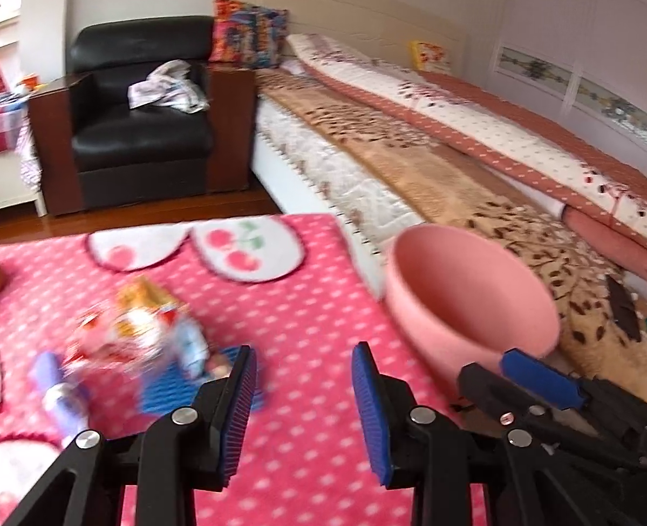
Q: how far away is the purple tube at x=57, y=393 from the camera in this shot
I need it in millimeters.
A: about 150 millimeters
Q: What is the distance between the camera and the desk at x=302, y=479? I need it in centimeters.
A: about 18.7 centimeters
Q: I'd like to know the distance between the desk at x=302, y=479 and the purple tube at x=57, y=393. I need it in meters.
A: about 0.173 meters
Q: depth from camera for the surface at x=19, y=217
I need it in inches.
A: about 40.1 inches
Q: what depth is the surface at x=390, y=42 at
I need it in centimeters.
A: about 183.3 centimeters
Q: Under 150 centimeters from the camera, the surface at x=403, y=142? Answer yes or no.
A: yes
